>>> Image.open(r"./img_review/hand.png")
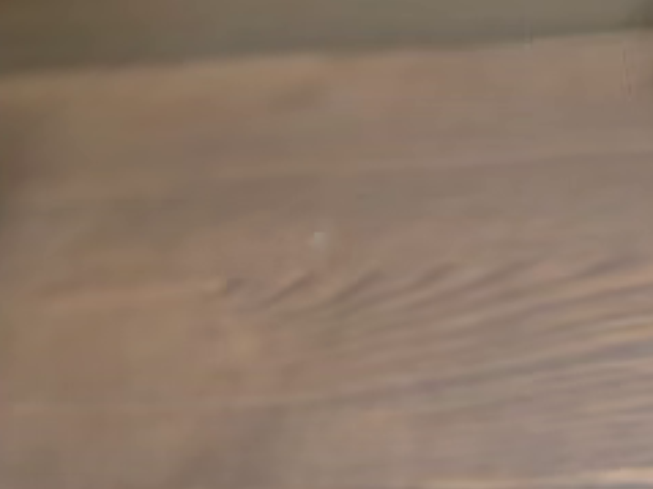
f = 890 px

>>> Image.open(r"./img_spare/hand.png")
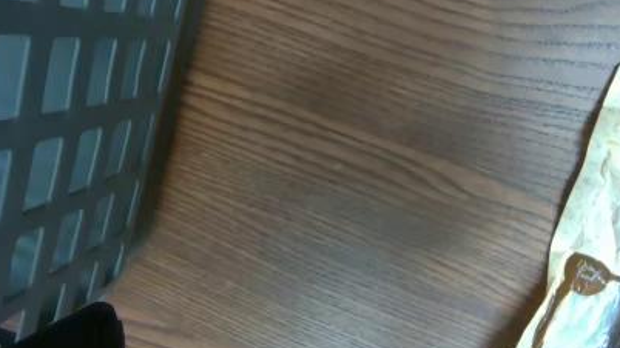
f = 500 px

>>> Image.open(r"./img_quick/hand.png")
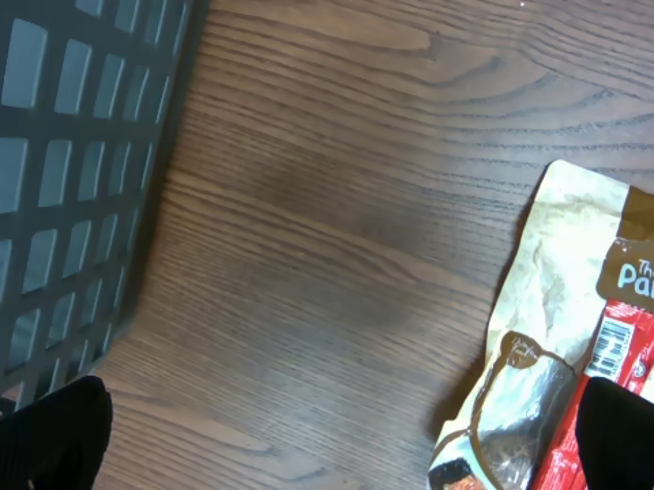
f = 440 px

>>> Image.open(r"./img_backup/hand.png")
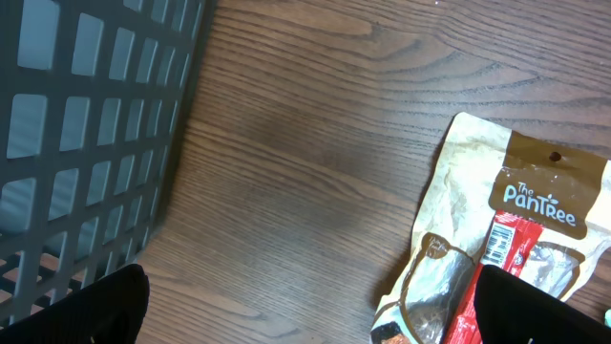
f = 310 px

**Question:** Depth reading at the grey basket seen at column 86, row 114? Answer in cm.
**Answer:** 14.4 cm from the camera.

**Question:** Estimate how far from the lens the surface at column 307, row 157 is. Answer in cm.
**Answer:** I'd say 27.4 cm.

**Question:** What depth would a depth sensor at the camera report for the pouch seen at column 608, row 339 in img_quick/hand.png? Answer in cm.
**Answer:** Approximately 22.4 cm.

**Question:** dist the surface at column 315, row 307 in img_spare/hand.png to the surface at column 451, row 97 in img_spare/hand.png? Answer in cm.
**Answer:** Around 14.8 cm, point to point.

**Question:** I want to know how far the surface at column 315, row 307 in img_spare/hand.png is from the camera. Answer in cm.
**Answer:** The camera is 30.6 cm from the surface at column 315, row 307 in img_spare/hand.png.

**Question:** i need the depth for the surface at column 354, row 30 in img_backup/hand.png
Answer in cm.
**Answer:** I'd say 25.0 cm.

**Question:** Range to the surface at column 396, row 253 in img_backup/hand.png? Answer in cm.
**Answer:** The camera is 27.5 cm from the surface at column 396, row 253 in img_backup/hand.png.

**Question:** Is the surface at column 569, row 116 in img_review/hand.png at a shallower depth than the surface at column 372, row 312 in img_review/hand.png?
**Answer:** No.

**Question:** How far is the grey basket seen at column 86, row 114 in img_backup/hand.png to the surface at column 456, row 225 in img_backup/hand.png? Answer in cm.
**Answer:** My estimate is 25.3 cm.

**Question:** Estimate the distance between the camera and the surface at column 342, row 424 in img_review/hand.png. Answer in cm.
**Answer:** About 33.4 cm.

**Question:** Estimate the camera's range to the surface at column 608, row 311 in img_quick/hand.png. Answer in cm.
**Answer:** Around 22.5 cm.

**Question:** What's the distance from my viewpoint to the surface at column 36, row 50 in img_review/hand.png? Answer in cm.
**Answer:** Close to 63.4 cm.

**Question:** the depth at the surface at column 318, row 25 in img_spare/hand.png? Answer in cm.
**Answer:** I'd say 26.9 cm.

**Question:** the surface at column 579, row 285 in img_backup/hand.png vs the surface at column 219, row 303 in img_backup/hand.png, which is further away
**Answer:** Looks like the surface at column 219, row 303 in img_backup/hand.png.

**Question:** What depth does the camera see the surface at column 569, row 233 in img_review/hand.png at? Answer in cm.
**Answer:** Looks like 41.1 cm.

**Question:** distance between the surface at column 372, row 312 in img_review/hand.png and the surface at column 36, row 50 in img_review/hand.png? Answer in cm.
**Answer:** roughly 37.9 cm

